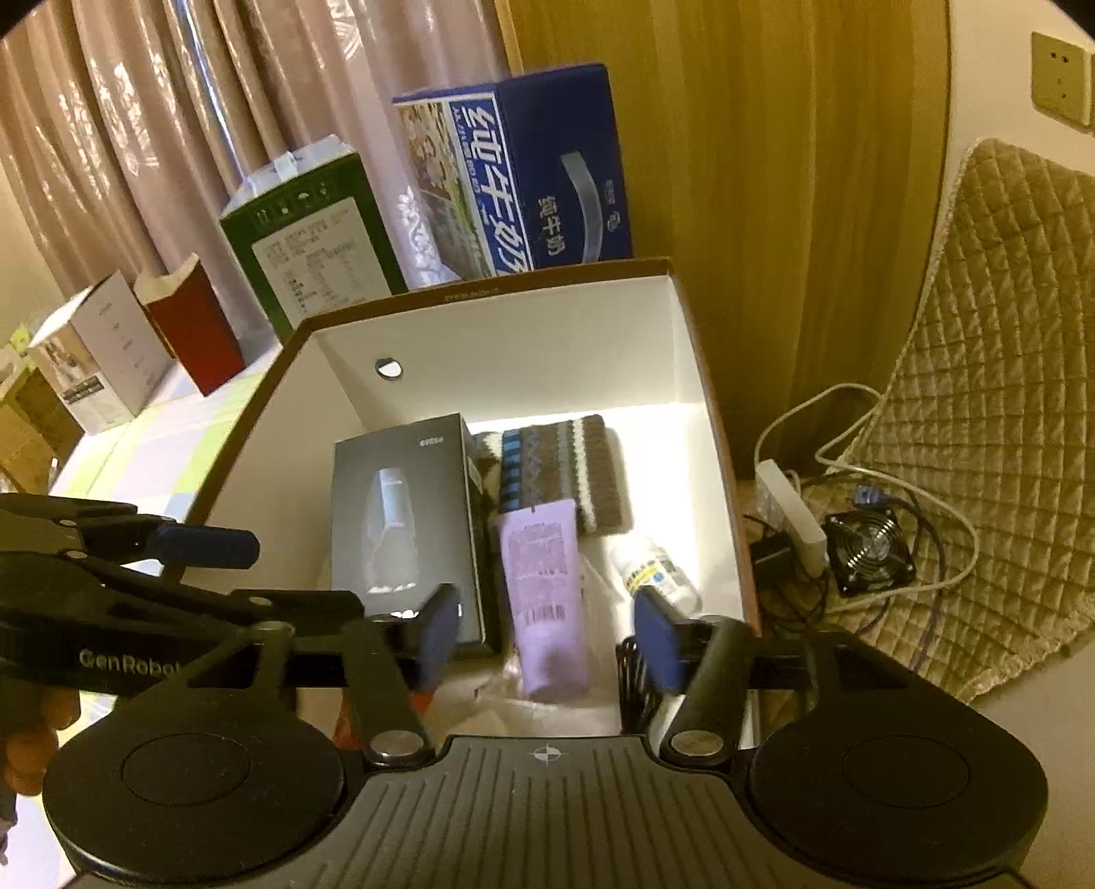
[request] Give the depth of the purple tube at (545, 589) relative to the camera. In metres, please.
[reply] 0.233 m
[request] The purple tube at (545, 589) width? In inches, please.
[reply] 1.4 in
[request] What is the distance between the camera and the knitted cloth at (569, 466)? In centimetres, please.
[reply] 30.7 cm
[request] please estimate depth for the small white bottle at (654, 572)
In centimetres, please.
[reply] 24.5 cm
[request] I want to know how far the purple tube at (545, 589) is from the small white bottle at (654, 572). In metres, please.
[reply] 0.055 m
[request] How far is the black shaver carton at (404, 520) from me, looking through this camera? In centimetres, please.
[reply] 25.2 cm
